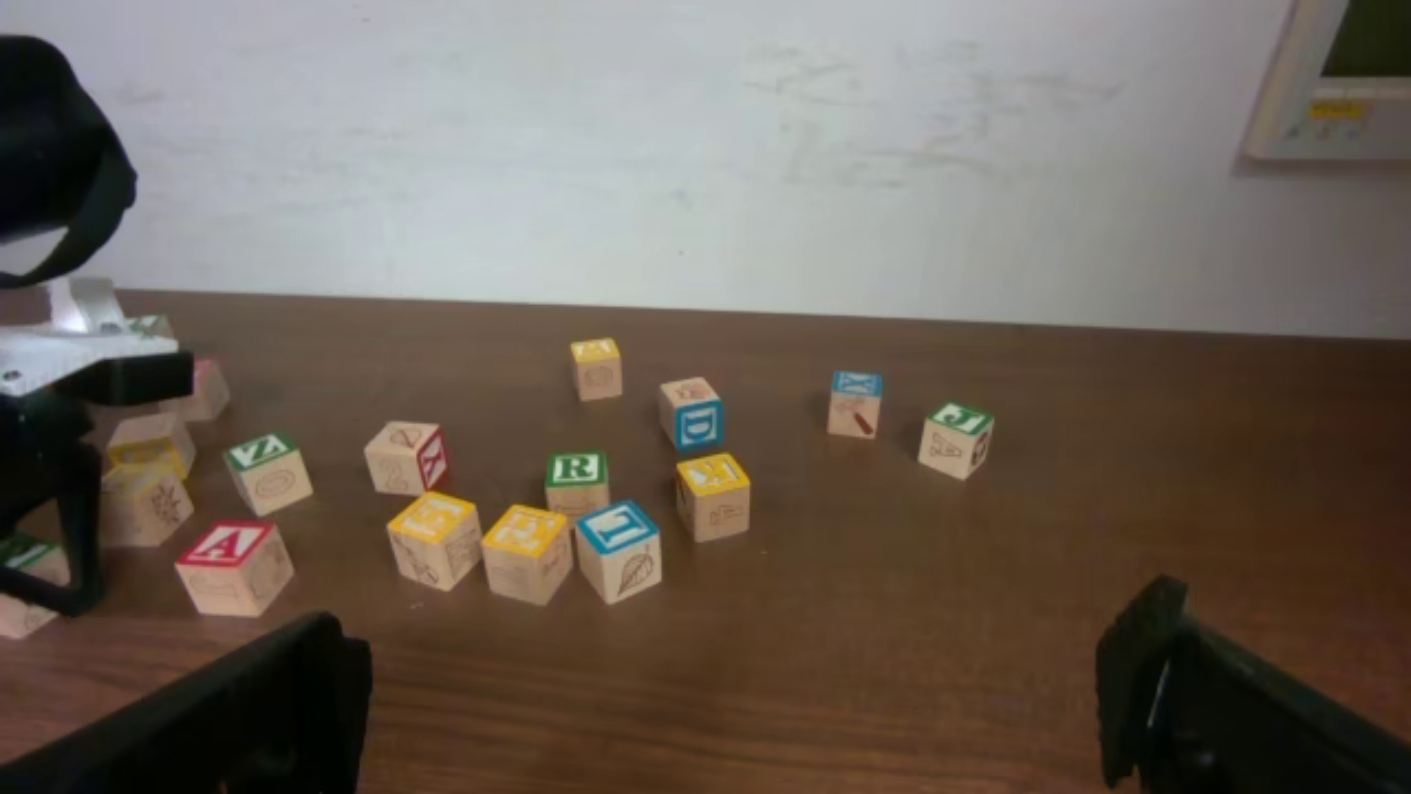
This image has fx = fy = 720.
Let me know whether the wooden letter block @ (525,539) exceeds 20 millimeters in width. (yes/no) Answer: Yes.
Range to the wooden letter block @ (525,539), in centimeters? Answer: 32.9 centimeters.
